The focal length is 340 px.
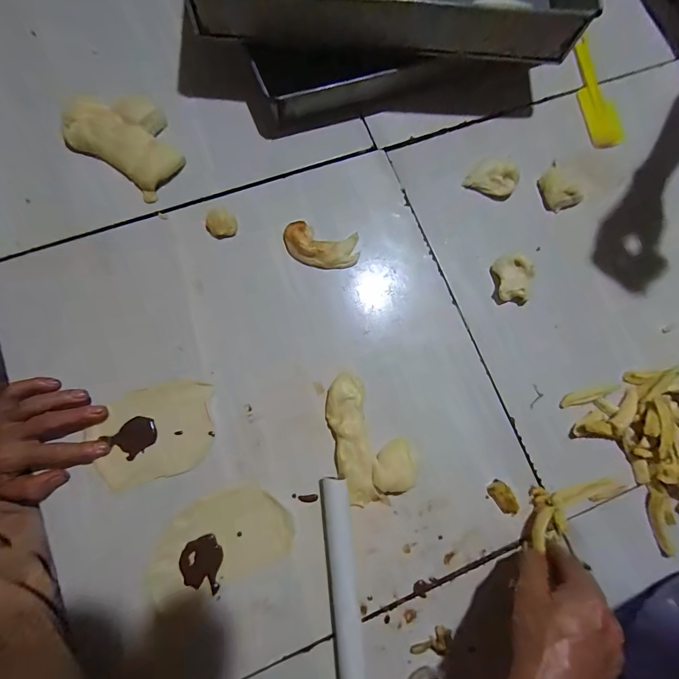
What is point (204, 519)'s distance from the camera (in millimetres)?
356

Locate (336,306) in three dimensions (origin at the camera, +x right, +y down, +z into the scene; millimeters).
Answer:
(-6, -65, 684)

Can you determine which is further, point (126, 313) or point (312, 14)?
point (126, 313)

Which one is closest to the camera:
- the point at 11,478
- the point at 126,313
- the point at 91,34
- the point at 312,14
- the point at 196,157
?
the point at 11,478

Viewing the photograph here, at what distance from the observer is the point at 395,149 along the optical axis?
1.516ft

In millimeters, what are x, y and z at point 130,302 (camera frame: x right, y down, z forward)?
(-351, -63, 579)

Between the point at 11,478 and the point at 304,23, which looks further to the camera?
the point at 304,23

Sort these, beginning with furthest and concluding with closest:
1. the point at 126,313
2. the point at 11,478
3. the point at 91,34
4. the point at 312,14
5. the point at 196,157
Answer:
the point at 91,34
the point at 126,313
the point at 196,157
the point at 312,14
the point at 11,478

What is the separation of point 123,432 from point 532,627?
0.412 meters

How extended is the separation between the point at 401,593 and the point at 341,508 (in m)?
0.105

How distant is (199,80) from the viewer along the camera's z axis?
48.0cm

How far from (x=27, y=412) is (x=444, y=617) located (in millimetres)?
464

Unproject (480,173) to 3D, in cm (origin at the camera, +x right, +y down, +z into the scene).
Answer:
(18.0, -21.2, 44.0)

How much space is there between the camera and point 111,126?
15.76 inches

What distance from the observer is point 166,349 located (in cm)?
65.1

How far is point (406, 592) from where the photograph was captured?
358 mm

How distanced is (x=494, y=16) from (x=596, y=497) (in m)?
0.555

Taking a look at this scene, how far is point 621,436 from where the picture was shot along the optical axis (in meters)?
0.388

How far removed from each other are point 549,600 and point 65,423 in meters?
0.466

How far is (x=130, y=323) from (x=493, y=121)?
25.80 inches

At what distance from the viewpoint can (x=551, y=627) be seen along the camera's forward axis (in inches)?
10.39

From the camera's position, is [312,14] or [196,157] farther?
[196,157]

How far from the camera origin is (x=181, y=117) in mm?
443
